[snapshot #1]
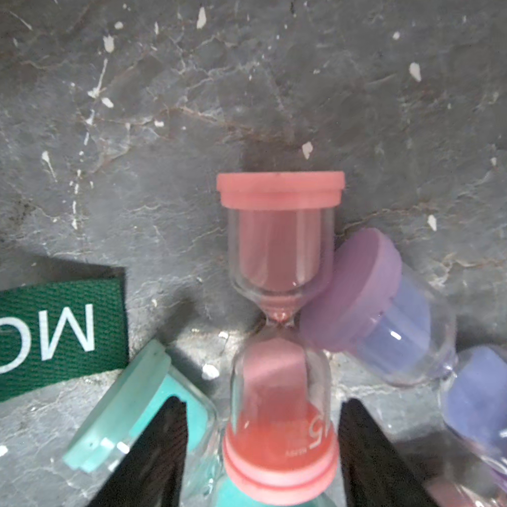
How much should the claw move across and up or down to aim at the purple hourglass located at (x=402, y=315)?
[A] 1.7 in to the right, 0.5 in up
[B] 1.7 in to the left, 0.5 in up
[A]
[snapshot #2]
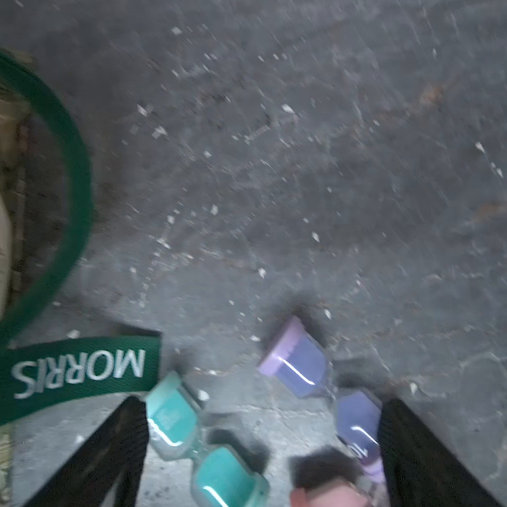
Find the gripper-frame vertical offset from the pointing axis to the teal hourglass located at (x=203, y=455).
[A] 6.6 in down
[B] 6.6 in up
[A]
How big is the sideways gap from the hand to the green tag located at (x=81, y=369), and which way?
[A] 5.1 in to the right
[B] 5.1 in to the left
[B]
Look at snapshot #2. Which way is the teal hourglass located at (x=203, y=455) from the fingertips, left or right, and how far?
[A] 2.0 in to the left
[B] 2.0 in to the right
[A]
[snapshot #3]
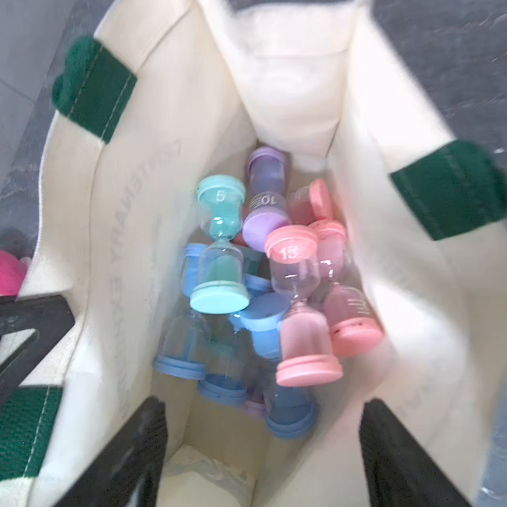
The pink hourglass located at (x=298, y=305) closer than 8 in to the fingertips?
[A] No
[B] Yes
[B]
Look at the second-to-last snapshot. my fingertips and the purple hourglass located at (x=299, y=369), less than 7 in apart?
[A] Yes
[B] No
[A]
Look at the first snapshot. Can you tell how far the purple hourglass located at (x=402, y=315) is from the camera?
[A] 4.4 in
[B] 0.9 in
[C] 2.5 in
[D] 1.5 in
[A]
